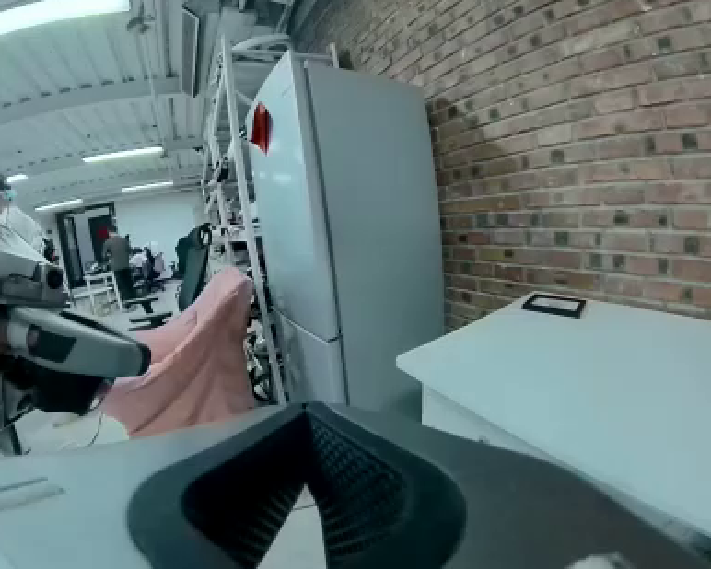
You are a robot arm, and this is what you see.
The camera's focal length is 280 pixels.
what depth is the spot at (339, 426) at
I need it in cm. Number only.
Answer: 9.1
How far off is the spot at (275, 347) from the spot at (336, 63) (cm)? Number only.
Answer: 162.0
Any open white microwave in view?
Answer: No.
